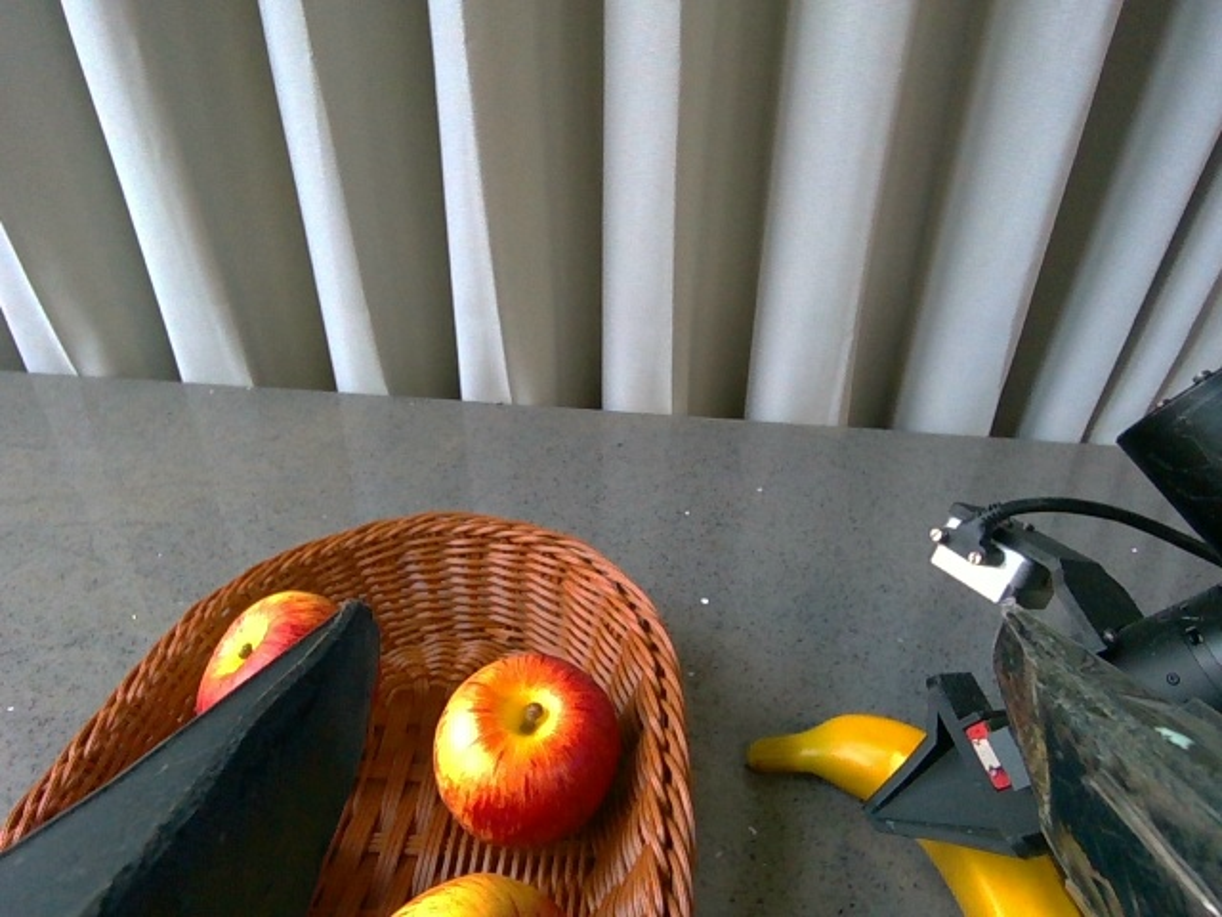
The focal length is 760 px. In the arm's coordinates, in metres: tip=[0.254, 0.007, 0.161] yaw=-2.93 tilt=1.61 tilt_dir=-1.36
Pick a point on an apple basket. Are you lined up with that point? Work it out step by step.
Apple basket: pixel (464, 591)
Spot straight below the gripper: below the picture
Gap right in the picture ≈ -0.081 m
Gap up in the picture ≈ 0.257 m
Picture right, in the arm's axes = (cos(yaw), sin(yaw)) = (cos(-2.93), sin(-2.93)) = (-0.978, -0.210)
Picture up, in the arm's axes = (-sin(yaw), cos(yaw)) = (0.210, -0.978)
Move = gap right × picture right + gap up × picture up = -0.081 × (-0.978, -0.210) + 0.257 × (0.210, -0.978) = (0.133, -0.234) m
Target = tip + move = (0.254, 0.007) + (0.133, -0.234) = (0.387, -0.227) m
Length of the move = √(0.133² + (-0.234)²) = 0.269 m
Lined up (within 0.02 m)? 0.269 ≥ 0.02, so no
